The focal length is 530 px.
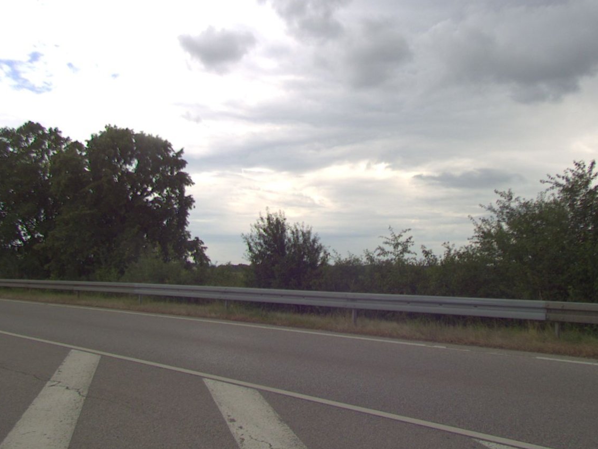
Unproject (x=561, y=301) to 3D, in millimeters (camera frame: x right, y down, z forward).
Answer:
(4894, 1401, 9867)

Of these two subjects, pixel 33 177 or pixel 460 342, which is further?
pixel 33 177

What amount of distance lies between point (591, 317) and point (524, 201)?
4.17 m

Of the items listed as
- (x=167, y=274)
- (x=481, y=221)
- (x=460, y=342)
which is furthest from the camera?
(x=167, y=274)

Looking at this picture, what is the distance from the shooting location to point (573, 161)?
1025cm

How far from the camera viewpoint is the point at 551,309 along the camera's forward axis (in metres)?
8.54

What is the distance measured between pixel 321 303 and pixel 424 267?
3.10 metres

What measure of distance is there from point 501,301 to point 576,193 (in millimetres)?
2529

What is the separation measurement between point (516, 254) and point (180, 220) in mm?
20831

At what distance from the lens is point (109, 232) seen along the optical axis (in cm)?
2793

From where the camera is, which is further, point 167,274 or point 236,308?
point 167,274

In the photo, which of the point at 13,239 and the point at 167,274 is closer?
the point at 167,274

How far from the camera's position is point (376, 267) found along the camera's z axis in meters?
13.6

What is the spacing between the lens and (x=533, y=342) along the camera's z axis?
8346mm

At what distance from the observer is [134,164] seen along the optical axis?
30149 mm

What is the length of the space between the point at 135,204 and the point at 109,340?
56.9ft

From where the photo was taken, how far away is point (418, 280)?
12.9m

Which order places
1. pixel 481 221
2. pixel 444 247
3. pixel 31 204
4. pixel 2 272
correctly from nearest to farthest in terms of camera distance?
pixel 444 247, pixel 481 221, pixel 2 272, pixel 31 204

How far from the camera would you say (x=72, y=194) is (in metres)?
26.9

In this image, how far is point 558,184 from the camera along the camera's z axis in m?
11.2

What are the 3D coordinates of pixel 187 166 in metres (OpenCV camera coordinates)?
(-6.10, -3.09, 29.18)

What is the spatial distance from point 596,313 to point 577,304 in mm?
1857

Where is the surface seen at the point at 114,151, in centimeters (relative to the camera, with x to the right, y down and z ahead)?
(-951, -364, 2749)
